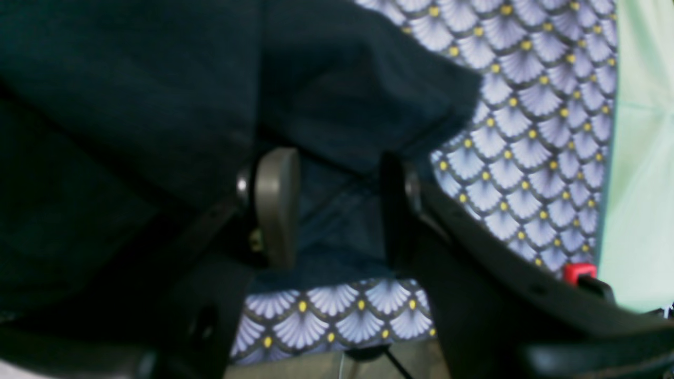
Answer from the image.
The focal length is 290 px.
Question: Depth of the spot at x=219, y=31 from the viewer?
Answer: The depth is 4.4 in.

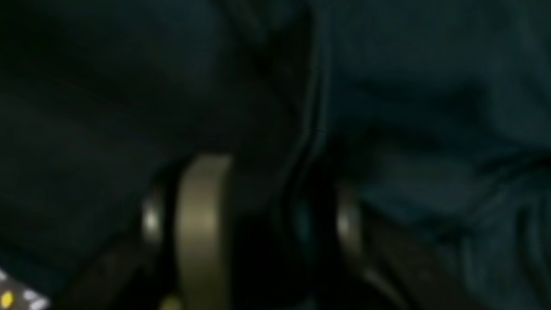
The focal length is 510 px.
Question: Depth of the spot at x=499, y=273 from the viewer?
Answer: The depth is 6.5 in.

